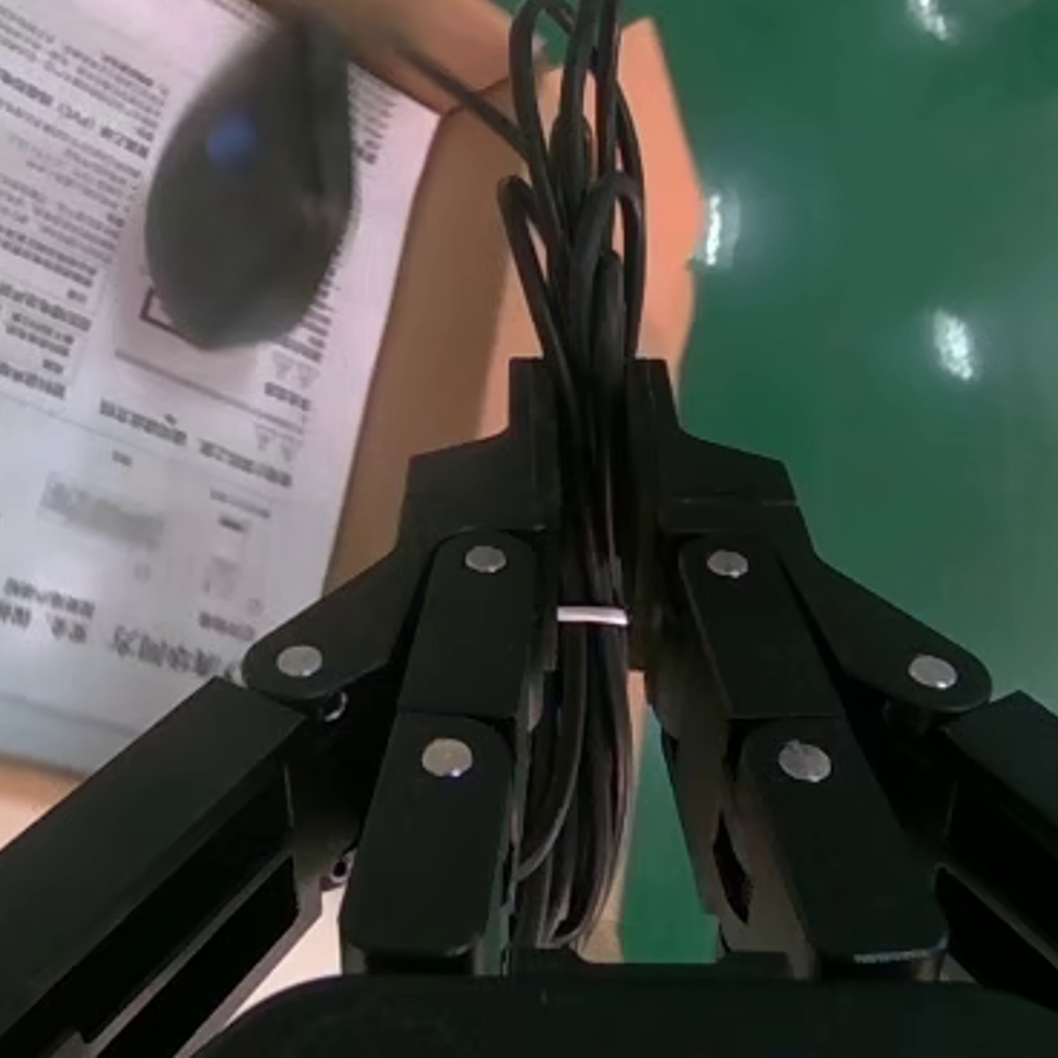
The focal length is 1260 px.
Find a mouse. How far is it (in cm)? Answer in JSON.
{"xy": [251, 219], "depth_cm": 31.9}
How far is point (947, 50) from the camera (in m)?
1.944
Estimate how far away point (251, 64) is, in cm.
33.3
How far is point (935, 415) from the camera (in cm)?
171.7
